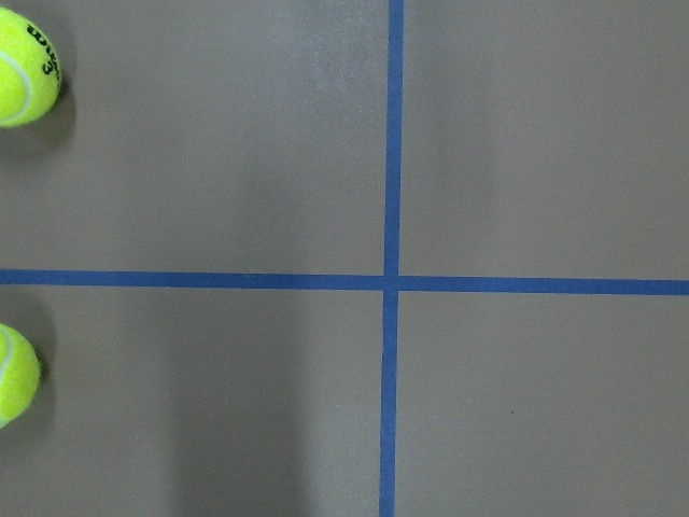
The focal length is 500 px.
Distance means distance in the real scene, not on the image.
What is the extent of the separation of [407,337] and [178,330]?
154 millimetres

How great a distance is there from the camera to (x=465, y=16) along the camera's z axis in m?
0.34

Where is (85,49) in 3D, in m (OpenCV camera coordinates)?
(-0.176, -0.141, 0.336)

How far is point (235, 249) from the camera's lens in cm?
33.5

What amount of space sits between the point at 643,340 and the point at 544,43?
21.1 cm

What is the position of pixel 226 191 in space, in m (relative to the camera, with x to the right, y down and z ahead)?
(-0.080, -0.044, 0.336)

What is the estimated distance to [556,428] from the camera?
331mm

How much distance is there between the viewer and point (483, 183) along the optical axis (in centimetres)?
33.5

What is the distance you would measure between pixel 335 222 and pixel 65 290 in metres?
0.19

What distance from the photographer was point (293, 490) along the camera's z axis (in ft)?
1.09

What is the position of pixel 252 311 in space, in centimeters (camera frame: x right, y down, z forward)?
(-6.2, 3.7, 33.4)

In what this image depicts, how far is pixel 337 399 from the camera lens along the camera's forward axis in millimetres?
333

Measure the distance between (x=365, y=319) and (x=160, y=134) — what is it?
0.613 feet

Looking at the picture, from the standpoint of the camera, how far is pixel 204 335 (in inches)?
13.16

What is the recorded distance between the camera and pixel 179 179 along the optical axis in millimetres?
336

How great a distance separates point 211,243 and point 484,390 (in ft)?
0.68

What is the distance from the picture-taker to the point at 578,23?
0.34 metres

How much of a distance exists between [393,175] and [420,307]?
0.299 feet
